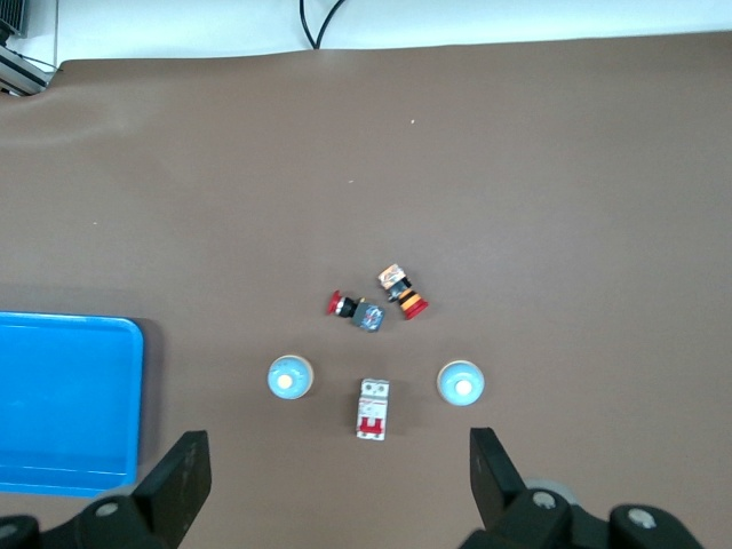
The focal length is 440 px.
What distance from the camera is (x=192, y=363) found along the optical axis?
66.5 centimetres

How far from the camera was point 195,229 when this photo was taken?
673 millimetres

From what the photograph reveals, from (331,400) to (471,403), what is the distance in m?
0.202

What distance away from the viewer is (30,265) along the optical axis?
0.688 m

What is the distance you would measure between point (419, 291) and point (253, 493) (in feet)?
1.274

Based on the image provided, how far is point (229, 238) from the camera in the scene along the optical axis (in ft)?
2.192

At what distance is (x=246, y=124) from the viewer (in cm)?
67.3

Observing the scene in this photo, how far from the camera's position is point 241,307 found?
66.3 cm

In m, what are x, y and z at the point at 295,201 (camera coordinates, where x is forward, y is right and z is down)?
(0.663, -0.109, -0.111)

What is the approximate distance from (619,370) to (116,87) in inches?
34.21

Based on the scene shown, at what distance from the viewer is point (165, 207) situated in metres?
0.677

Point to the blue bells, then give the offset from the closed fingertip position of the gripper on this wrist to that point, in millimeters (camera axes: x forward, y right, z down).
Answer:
(288,379), offset (445, -99, 82)

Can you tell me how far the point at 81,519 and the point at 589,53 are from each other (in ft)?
2.516

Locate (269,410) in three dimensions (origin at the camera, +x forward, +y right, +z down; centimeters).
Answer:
(65.5, -14.7, 19.9)

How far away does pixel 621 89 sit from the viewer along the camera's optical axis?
63.5 centimetres

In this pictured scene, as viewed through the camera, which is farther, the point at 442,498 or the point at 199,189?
the point at 199,189
